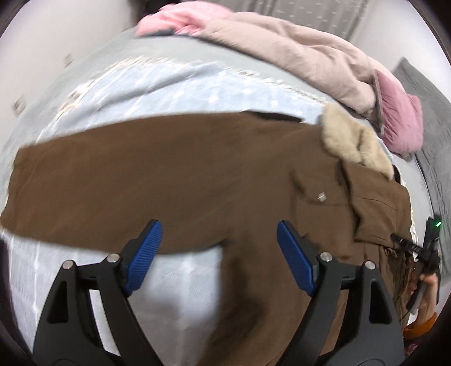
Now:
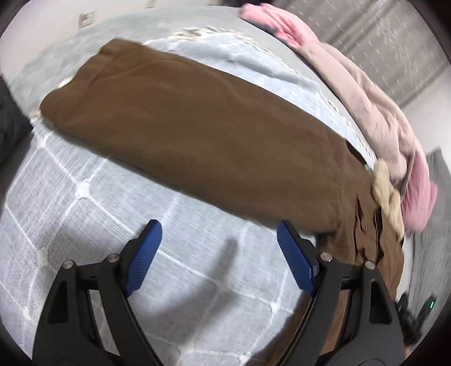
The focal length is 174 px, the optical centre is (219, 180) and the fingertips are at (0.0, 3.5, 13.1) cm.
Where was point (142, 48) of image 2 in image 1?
[33, 148]
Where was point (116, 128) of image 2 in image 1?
[35, 223]
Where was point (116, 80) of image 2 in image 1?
[27, 186]
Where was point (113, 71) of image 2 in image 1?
[23, 180]
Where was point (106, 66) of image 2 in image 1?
[18, 180]
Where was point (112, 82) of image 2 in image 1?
[24, 191]
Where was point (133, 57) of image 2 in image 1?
[30, 161]
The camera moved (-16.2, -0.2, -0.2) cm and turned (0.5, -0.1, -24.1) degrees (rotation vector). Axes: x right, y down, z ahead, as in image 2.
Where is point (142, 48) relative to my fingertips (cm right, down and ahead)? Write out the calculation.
Match in image 1: (33, 148)
Lens distortion: too large to triangulate
Estimated depth ≈ 16.4 cm
Right of the camera ≈ -10.3 cm
Down from the camera ≈ -17.6 cm
From the fingertips = (right, down, depth) - fingertips = (-10.3, -17.6, 16.4) - (0.0, 3.5, 13.1) = (-10.3, -21.1, 3.3) cm
Between the fingers? no
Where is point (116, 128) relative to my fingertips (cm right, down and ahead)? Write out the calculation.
Match in image 1: (35, 223)
Lens distortion: too large to triangulate
Estimated depth ≈ 12.9 cm
Right of the camera ≈ -9.1 cm
Down from the camera ≈ -4.6 cm
From the fingertips = (right, down, depth) - fingertips = (-9.1, -4.6, 12.9) - (0.0, 3.5, 13.1) = (-9.1, -8.1, -0.2) cm
Between the fingers? no
